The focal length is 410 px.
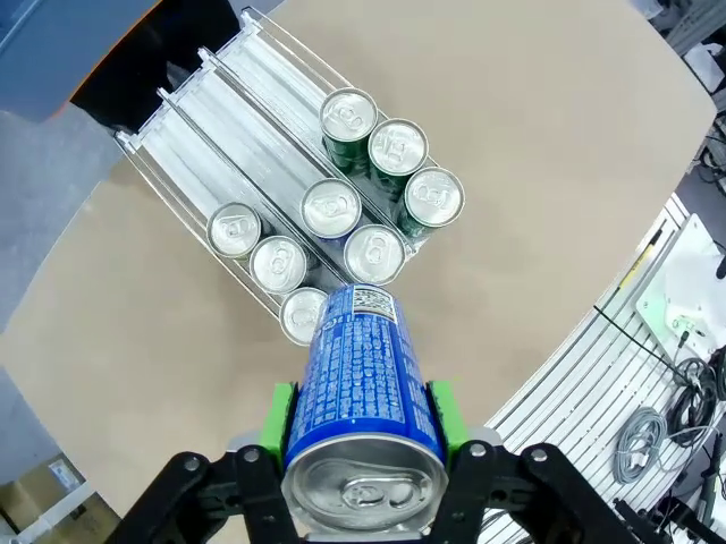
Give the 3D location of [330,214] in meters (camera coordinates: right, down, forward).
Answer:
(-0.029, -0.050, 0.338)

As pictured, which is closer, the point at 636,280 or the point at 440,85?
the point at 440,85

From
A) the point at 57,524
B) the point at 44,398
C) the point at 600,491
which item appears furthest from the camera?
the point at 57,524

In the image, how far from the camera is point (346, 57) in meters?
0.48

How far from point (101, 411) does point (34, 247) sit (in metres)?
1.40

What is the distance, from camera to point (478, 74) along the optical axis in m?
0.48

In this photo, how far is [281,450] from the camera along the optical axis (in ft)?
0.36

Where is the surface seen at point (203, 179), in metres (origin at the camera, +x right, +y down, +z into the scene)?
(-0.202, -0.119, 0.475)

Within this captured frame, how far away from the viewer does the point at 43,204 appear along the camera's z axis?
1353mm

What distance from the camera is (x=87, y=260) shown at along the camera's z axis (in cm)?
48.0

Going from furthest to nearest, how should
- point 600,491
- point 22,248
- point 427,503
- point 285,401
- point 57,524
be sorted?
1. point 22,248
2. point 57,524
3. point 600,491
4. point 285,401
5. point 427,503

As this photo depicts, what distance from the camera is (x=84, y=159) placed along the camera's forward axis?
1363mm

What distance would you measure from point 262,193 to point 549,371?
0.52m

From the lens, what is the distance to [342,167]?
435 mm

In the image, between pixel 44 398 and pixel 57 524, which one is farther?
pixel 57 524

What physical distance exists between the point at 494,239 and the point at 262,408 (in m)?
0.35

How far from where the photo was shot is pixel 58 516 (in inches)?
39.04

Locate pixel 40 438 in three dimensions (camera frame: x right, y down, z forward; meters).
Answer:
(-1.499, 0.754, 1.336)

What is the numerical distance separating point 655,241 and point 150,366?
0.85 m

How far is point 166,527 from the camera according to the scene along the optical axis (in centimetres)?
7.7

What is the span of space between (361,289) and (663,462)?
83.1 centimetres

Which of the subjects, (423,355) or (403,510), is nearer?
(403,510)

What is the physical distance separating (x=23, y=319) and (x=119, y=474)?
11.30 inches
